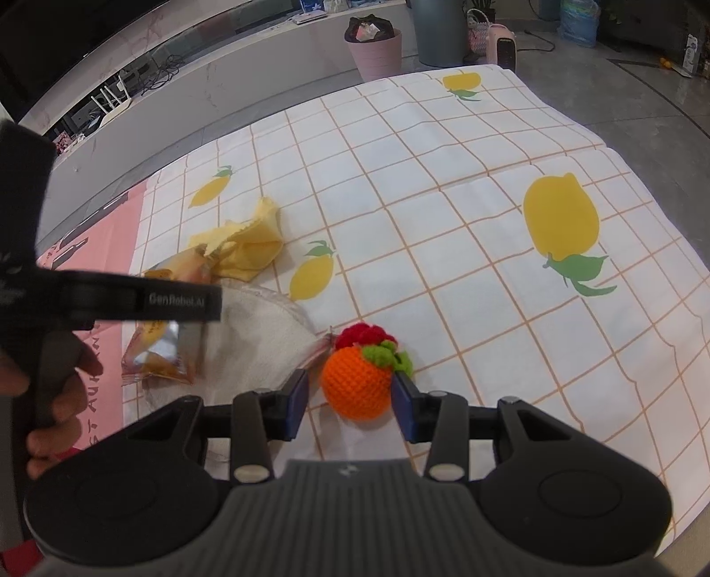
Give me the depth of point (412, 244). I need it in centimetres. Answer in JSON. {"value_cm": 23.8}
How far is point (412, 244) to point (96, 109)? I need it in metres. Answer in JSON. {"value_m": 1.880}
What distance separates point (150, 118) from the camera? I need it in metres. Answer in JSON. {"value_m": 1.156}
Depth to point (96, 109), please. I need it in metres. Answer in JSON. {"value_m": 1.122}
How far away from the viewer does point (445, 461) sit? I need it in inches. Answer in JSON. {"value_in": 2.4}
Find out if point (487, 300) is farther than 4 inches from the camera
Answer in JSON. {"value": true}
